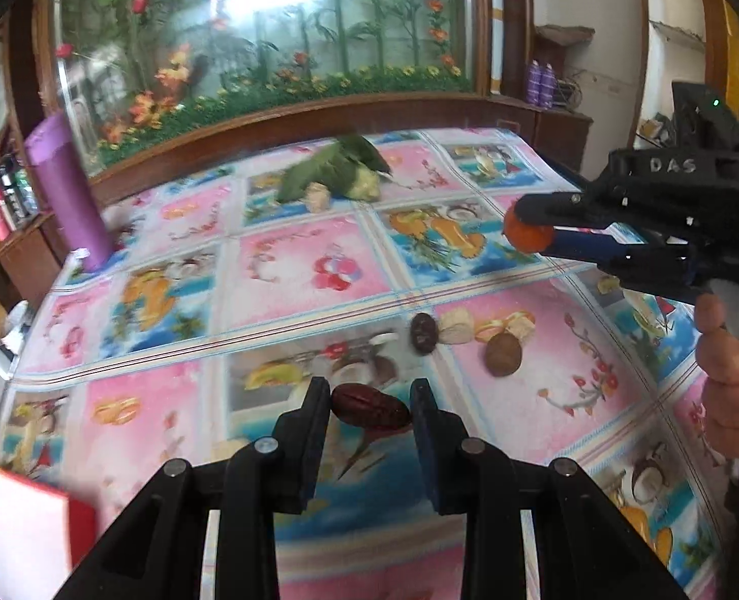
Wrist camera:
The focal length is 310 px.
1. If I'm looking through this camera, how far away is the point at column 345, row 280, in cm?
Its depth is about 24.4 centimeters.
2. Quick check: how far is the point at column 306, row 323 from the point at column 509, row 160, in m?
Roughly 0.404 meters in a straight line.
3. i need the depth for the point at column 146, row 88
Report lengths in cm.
The camera is 73.0 centimeters from the point at column 146, row 88.
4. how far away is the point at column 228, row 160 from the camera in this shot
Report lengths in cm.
Roughly 100.5 centimeters from the viewpoint.
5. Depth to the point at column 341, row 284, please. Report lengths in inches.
It's roughly 9.5 inches from the lens.
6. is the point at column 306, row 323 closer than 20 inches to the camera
Yes
